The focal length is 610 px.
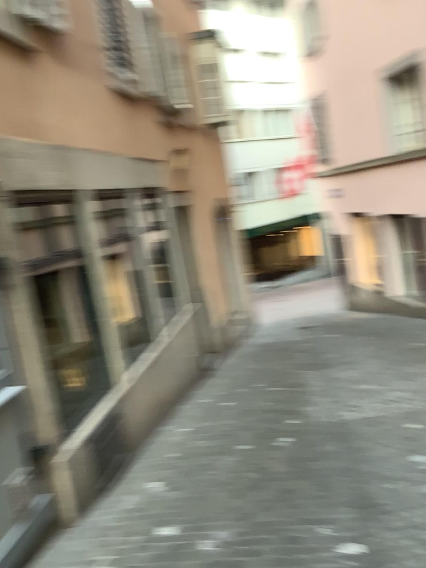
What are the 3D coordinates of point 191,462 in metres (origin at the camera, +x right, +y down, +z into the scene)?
(-0.17, 1.37, 4.68)

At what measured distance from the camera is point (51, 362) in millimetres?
4090

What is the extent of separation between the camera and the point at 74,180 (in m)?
4.80

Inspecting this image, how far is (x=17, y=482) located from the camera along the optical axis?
3.31 meters

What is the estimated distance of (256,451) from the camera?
15.4 feet

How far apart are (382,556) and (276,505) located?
88 centimetres

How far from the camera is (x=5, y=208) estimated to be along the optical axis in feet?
11.7

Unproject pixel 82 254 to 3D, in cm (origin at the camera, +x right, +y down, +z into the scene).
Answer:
(-103, -23, 487)

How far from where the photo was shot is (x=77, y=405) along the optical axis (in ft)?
14.5

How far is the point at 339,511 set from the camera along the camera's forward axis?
346 centimetres

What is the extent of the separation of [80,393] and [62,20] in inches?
115

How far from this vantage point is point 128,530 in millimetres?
3603

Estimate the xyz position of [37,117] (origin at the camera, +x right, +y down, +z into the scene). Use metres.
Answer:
(-1.21, -1.15, 4.27)

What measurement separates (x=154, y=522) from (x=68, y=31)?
3.79 m

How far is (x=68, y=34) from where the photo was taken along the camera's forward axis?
497cm
